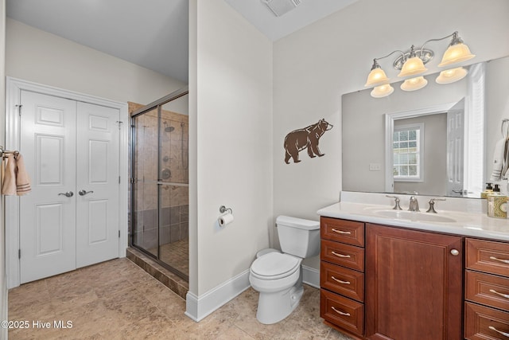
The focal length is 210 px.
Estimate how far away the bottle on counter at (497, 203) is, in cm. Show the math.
Edges: (497, 193), (497, 217)
Real size ≈ 15.5 cm
Apparent size = 217 - 193 = 24 px
Distance = focal length × real size / apparent size = 210 × 15.5 / 24 = 135.6 cm
